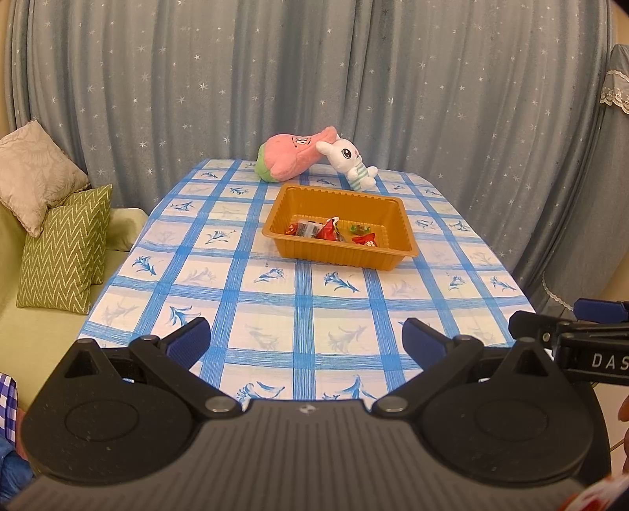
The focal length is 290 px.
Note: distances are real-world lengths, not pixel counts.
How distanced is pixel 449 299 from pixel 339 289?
203mm

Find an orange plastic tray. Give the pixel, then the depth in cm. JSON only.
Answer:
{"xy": [401, 220], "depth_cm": 57.3}

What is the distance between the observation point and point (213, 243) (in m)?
0.558

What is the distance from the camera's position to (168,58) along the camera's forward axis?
78.0 cm

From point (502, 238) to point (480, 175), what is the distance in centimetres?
34.5

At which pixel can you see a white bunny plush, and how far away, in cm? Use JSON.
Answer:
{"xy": [350, 161], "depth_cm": 75.4}

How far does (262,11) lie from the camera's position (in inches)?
27.89

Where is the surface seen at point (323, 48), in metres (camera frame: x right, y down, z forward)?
(0.053, -0.626, 0.762)

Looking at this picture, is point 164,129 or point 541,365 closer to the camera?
point 541,365

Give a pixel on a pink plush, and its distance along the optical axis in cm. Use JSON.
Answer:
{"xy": [291, 155], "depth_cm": 75.7}

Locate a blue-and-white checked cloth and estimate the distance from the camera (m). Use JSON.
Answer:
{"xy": [275, 299], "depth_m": 0.453}

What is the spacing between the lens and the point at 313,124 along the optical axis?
3.005 feet

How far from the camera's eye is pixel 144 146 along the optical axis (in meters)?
0.942

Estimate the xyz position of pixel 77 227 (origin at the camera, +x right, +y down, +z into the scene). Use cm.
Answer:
(-75.0, -7.1, 74.5)

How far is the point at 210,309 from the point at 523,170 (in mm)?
1346

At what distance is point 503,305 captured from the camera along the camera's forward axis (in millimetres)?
463

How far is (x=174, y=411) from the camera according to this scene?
0.053 meters

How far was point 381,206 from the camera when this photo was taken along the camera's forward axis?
0.639 metres

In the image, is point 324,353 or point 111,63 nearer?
point 324,353

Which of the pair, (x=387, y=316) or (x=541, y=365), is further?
(x=387, y=316)

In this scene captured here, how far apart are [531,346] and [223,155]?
1.069 m
